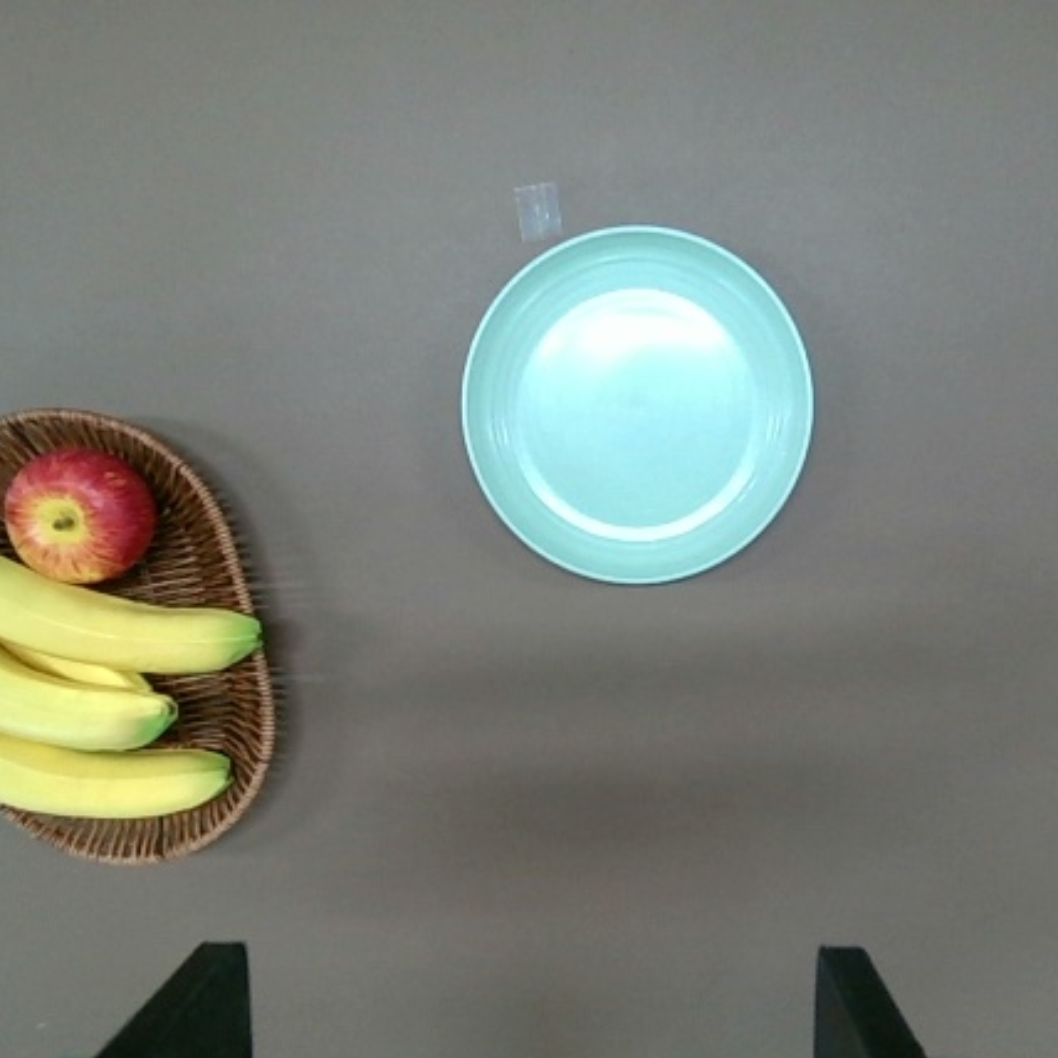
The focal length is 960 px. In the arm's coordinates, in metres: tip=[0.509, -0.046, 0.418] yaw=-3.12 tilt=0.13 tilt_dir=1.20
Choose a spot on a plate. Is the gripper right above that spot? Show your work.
Plate: pixel (641, 381)
Spot straight below the gripper: (612, 567)
Gap right in the image ≈ 0.017 m
Gap up in the image ≈ 0.106 m
Image right, in the arm's axes = (cos(yaw), sin(yaw)) = (cos(-3.12), sin(-3.12)) = (-1.000, -0.022)
Image up, in the arm's axes = (-sin(yaw), cos(yaw)) = (0.022, -1.000)
Move = gap right · image right + gap up · image up = 0.017 · (-1.000, -0.022) + 0.106 · (0.022, -1.000) = (-0.015, -0.106) m
Target = tip + move = (0.509, -0.046) + (-0.015, -0.106) = (0.494, -0.152) m
Distance to move = √((-0.015)² + (-0.106)²) = 0.107 m
Lined up (within 0.02 m)? 0.107 ≥ 0.02, so no
